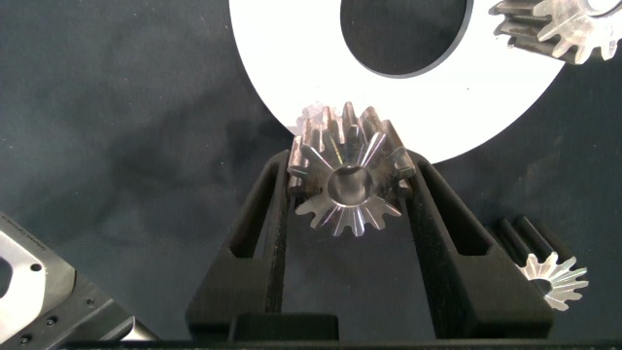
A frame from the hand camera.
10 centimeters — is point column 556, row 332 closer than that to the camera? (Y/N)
N

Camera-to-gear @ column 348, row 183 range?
roughly 10.5 centimeters

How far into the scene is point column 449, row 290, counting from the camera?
roughly 7.5 centimeters

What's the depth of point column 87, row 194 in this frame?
roughly 18.3 centimeters

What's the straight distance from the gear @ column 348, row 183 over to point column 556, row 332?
roughly 21.7 centimeters

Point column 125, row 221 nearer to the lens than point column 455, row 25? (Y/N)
N

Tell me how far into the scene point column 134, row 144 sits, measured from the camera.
roughly 16.6 centimeters

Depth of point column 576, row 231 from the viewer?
roughly 17.5 centimeters

